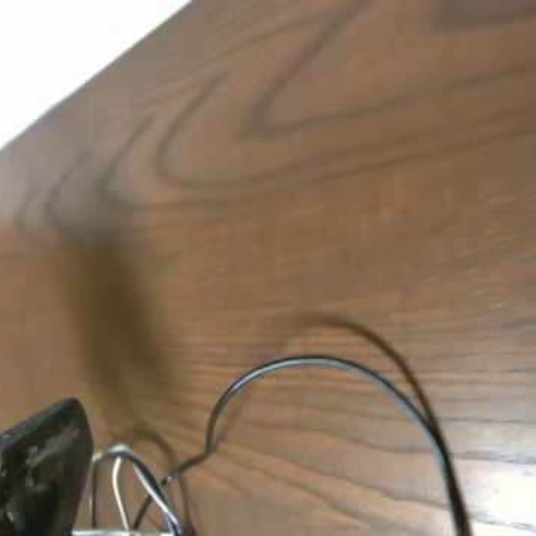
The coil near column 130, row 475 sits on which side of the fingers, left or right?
Left

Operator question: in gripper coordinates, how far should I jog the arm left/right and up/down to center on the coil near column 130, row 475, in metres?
0.170 m left, then 0.278 m down

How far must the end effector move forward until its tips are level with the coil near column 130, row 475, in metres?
About 0.239 m

